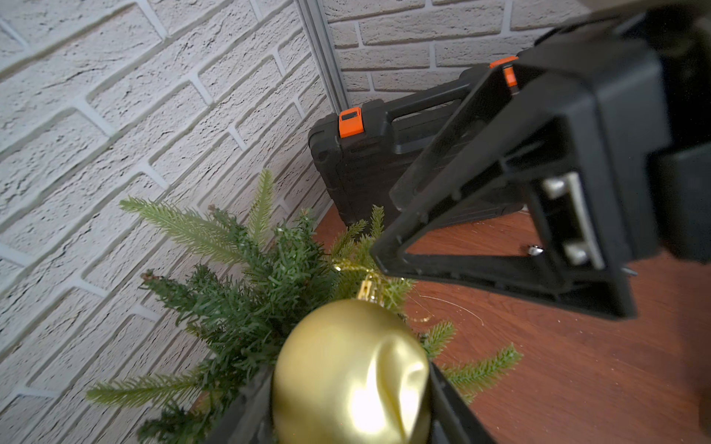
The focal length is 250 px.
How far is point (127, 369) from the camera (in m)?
0.42
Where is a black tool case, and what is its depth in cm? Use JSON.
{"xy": [361, 162], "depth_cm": 42.5}
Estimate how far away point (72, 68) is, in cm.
28.3
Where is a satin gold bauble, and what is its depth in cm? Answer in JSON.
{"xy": [351, 372], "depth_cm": 7.2}
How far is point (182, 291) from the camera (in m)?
0.15
